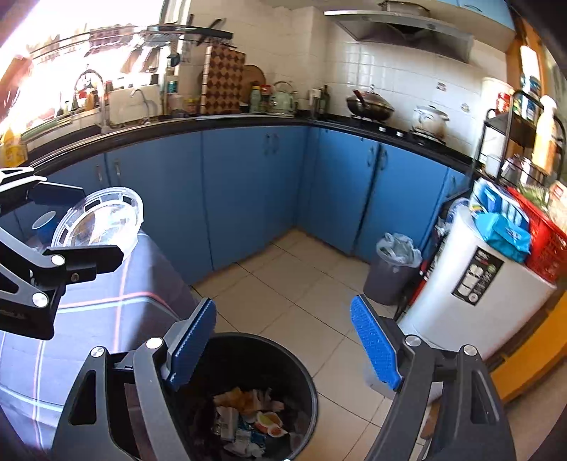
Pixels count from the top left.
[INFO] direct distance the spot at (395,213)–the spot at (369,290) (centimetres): 43.8
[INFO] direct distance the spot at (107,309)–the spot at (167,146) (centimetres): 60.7
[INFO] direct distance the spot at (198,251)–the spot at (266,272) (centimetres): 40.5
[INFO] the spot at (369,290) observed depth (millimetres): 1090
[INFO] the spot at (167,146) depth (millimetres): 627
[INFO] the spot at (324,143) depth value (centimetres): 116.2
